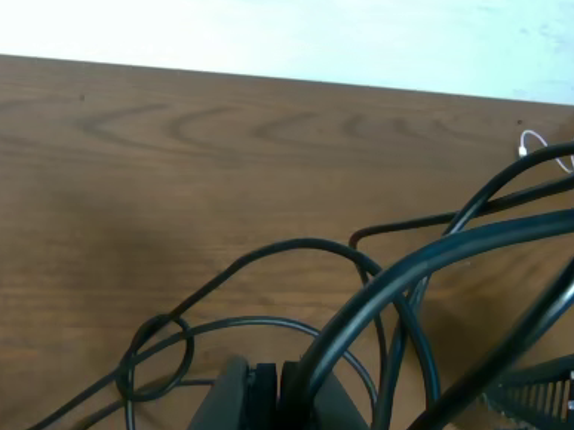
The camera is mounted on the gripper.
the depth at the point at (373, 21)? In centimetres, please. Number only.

63.8

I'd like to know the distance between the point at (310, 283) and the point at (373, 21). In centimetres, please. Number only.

36.7

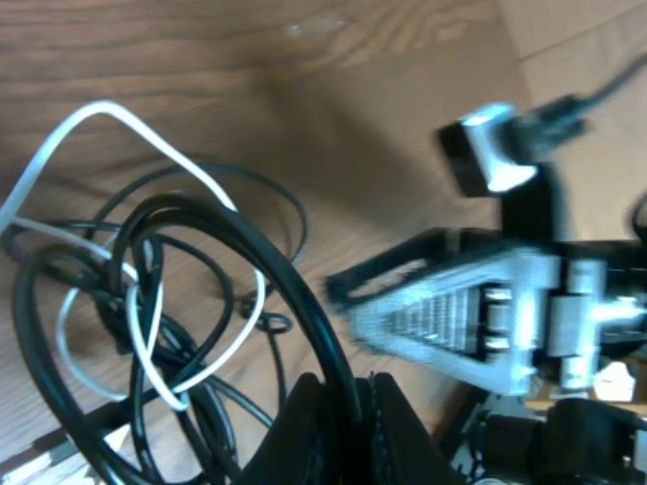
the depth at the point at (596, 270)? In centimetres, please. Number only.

17.1

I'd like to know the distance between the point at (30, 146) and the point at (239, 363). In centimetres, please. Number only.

18.5

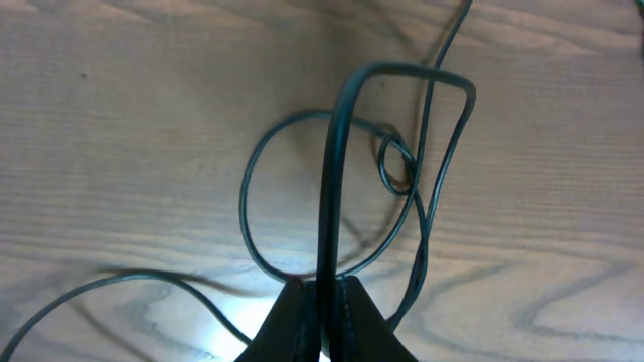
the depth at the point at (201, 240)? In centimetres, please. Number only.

23.9

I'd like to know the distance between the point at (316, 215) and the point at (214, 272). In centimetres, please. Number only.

8.5

